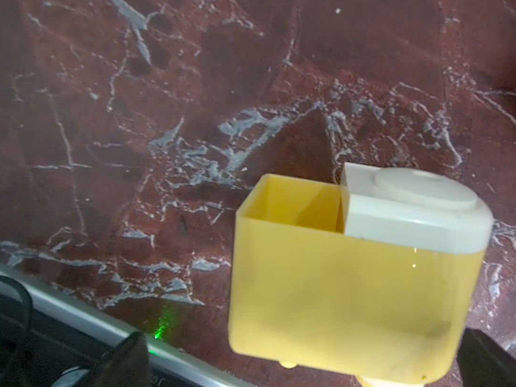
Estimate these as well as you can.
State the lateral offset of the yellow pencil sharpener with respect to the gripper tips. Answer in millimetres. Just the number. Use signs: + is right. -> 16
In the gripper frame, where vertically is the yellow pencil sharpener compared with the gripper's line of pointing in millimetres? Just the number. Positive means up. -> 19
What's the approach-axis offset to the yellow pencil sharpener from the fingertips in millimetres? Just the number. -> 11
